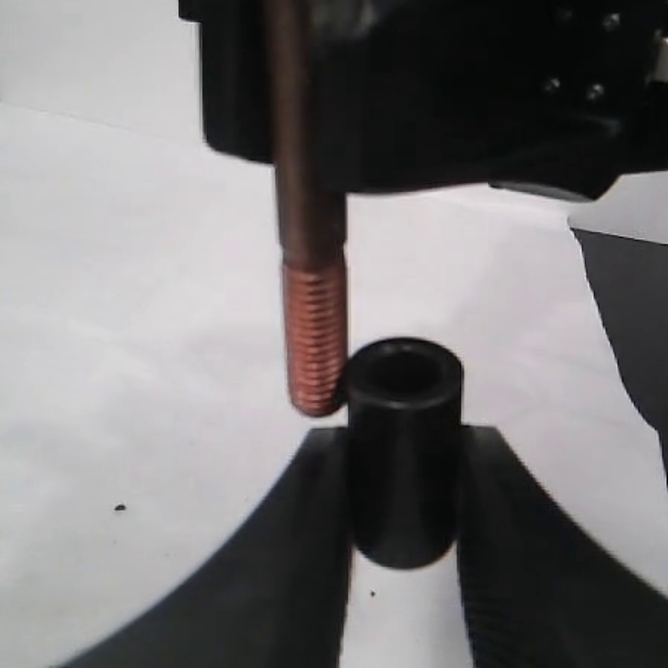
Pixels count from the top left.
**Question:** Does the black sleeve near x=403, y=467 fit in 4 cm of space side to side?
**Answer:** Yes.

